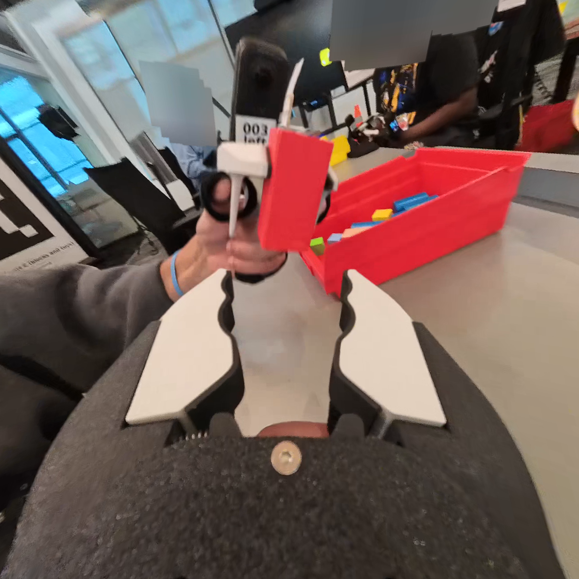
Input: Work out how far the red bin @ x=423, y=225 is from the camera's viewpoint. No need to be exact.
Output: around 12 in
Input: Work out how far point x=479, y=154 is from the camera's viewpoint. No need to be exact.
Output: around 14 in
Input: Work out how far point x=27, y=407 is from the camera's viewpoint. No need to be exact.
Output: around 11 in
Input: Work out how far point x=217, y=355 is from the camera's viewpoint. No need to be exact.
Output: around 3 in
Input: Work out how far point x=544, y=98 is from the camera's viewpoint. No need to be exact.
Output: around 97 in
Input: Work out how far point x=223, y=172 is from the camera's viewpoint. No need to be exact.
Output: around 7 in
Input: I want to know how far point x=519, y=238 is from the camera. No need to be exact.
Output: around 13 in
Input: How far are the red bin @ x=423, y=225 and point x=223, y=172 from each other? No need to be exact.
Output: around 10 in
